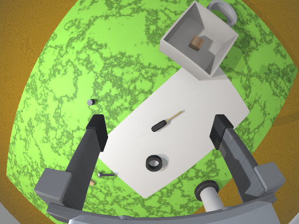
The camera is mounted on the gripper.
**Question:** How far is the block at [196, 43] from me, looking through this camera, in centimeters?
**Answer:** 33.7 cm

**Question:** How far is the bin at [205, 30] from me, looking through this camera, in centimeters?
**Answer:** 35.7 cm

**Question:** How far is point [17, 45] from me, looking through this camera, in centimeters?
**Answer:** 115.8 cm

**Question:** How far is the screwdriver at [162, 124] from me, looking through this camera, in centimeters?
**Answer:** 38.9 cm

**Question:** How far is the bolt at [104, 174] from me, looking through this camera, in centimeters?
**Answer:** 42.5 cm

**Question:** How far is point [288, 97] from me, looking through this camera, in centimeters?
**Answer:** 114.3 cm

